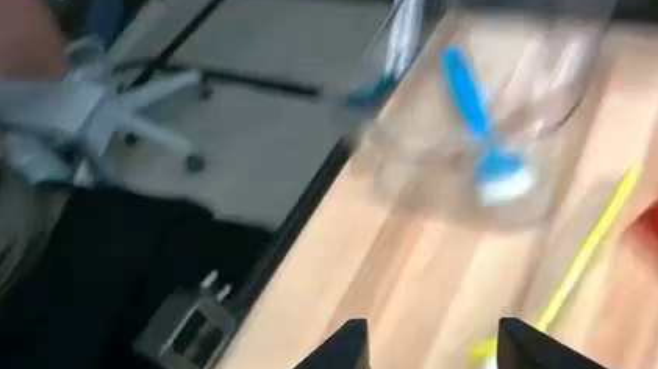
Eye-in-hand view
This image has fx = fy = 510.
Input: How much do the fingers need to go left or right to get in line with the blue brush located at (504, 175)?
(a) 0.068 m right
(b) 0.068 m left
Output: a
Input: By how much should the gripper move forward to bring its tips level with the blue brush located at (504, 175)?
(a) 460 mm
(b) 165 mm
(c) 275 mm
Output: c
